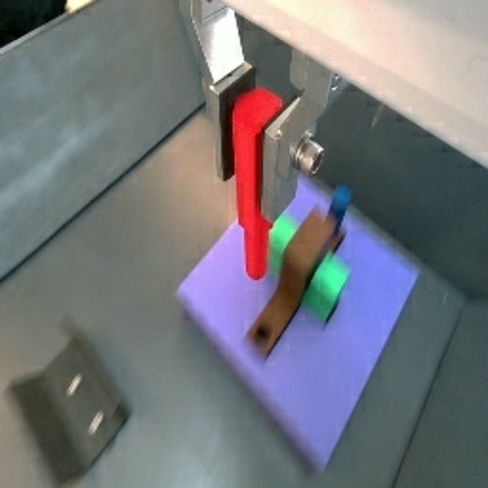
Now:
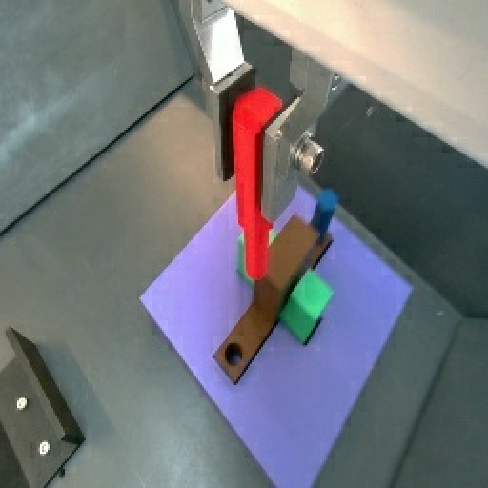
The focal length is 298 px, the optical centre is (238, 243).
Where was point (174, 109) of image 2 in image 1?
[196, 125]
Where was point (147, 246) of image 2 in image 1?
[178, 247]
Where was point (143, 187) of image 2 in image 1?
[172, 195]
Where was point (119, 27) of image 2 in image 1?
[147, 55]
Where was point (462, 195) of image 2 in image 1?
[460, 189]
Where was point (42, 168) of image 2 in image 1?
[83, 182]
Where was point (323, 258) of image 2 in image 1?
[338, 249]
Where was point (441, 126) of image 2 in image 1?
on the gripper
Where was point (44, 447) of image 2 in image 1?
[98, 420]
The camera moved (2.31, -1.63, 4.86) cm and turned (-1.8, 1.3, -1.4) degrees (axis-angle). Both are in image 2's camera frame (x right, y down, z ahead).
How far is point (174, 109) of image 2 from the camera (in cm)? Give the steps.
Same point in image 1: (196, 125)
Lens distortion: small, but non-square pixels can throw off triangulation
Depth by eye ≈ 53.8 cm
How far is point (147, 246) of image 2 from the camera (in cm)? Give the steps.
Same point in image 1: (178, 247)
Lens distortion: small
Corrected for the turn = (178, 247) rotated by (1.8, -1.3, 1.4) degrees = (171, 236)
Parallax in x = 171 − 147 = 24 px
Pixels from centre = 171 − 238 = -67 px
Depth = (focal length × move right − pixels from centre × move ahead) ÷ parallax = (298 × 2.31 − (-67) × 4.86) ÷ 24 = (688.38 − (-325.62)) ÷ 24 = 1014 ÷ 24 = 42.2 cm
